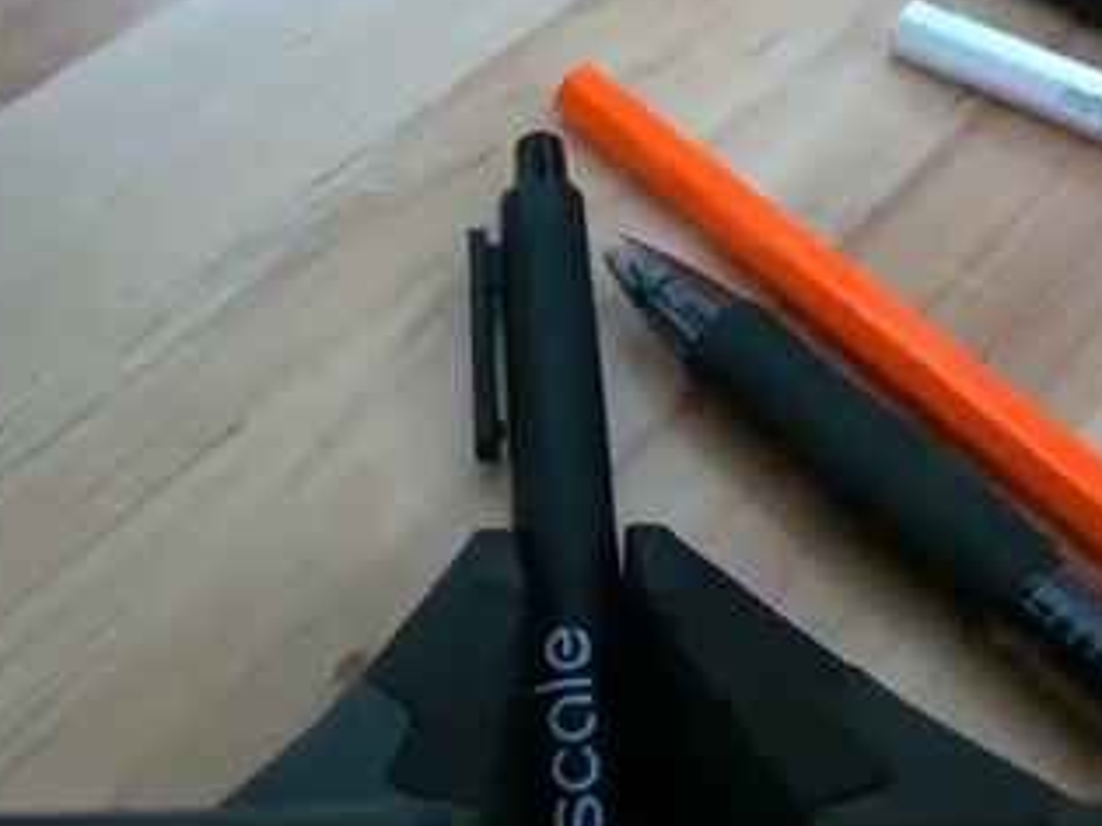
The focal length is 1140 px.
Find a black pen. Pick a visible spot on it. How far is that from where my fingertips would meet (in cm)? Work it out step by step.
Where the fingertips would meet: at (567, 587), depth ≈ 11.0 cm
Black pen: at (967, 547), depth ≈ 10.2 cm
Forward = object depth − fingertip depth = 10.2 − 11.0 = -0.8 cm
Right of the fingertips ≈ 3.6 cm
Down from the fingertips ≈ -0.5 cm
Distance = √(forward² + right² + down²) = √((-0.8)² + 3.6² + (-0.5)²) = 3.7 cm
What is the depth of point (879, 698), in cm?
7.1
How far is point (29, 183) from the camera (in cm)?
14.5
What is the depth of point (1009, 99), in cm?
13.5
